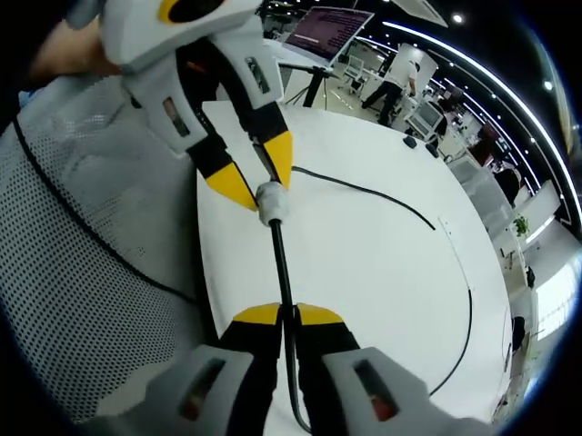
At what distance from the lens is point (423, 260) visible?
0.32m

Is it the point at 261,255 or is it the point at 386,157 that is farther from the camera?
the point at 386,157

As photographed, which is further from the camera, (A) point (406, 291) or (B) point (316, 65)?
(B) point (316, 65)

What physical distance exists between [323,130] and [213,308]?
46.6cm

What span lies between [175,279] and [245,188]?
13.4 centimetres

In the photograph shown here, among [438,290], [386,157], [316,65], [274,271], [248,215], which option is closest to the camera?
[274,271]

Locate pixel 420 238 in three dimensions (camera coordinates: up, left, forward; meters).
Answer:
(-0.039, -0.282, 0.348)

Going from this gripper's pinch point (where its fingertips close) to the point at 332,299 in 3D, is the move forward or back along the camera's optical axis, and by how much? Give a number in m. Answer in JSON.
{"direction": "forward", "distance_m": 0.101}

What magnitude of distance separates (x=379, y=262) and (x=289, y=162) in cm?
23.6

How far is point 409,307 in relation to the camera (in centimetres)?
24.9

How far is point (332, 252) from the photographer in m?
0.27

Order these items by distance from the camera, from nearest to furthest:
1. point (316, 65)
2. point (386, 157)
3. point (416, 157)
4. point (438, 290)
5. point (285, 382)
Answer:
point (285, 382)
point (438, 290)
point (316, 65)
point (386, 157)
point (416, 157)

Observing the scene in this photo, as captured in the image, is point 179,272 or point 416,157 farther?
point 416,157

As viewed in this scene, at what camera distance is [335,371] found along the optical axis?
47 millimetres

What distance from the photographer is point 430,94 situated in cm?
297.0

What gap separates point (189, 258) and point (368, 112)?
429.4 centimetres

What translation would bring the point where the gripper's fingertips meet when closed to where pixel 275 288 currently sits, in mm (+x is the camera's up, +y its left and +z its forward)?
(-18, 21, 90)

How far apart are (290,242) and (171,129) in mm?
202

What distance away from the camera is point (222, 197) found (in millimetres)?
261

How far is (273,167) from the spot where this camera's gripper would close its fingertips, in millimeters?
99

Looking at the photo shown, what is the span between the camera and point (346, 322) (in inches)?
8.42

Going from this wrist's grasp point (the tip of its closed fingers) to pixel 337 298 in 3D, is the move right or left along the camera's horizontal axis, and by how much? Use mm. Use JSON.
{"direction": "right", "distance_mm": 57}

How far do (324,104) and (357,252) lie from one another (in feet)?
10.30

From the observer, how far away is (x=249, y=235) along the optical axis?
24.2cm

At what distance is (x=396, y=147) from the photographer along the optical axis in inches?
23.04

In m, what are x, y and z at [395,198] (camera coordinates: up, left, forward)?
(0.050, -0.239, 0.392)

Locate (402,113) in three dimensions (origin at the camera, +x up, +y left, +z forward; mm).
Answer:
(1997, -2091, 2749)
